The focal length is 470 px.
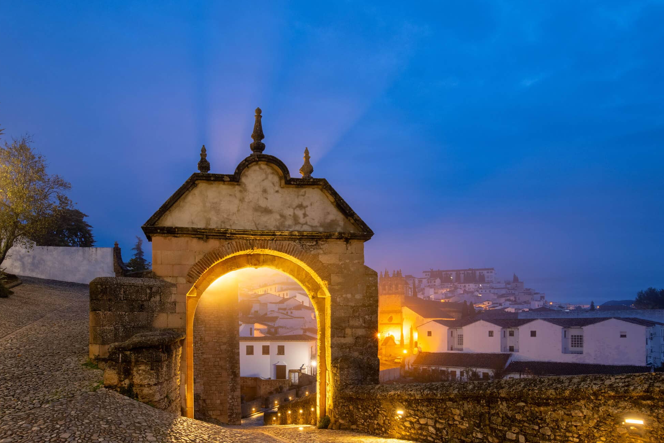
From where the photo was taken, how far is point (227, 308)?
18.6 metres

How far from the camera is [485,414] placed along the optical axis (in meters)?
6.58

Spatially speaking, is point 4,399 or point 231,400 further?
point 231,400

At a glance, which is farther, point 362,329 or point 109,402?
point 362,329

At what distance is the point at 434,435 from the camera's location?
24.1 ft

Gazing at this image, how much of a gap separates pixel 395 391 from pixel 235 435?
289 cm

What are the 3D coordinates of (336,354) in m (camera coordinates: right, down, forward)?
(0.10, 2.90, 10.26)

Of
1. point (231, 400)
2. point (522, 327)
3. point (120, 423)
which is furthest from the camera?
point (522, 327)

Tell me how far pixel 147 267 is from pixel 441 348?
2893 cm

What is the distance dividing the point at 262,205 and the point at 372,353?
409 cm

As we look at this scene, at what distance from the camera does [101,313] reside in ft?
26.6

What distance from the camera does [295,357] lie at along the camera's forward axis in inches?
1534

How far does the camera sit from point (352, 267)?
10440 mm

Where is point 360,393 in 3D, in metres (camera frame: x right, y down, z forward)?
(0.58, 3.50, 9.54)

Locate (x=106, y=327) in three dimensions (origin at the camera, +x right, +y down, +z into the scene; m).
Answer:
(-3.93, 1.85, 8.13)

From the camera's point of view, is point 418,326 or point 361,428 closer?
point 361,428

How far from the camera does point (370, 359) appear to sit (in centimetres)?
1040

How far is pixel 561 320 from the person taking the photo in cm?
3858

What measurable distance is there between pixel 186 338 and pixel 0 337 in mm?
4293

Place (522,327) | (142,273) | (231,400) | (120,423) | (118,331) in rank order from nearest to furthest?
(120,423) < (118,331) < (142,273) < (231,400) < (522,327)

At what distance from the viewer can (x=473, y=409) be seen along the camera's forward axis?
22.1ft

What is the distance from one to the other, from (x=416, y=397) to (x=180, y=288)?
200 inches

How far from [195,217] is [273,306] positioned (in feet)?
165
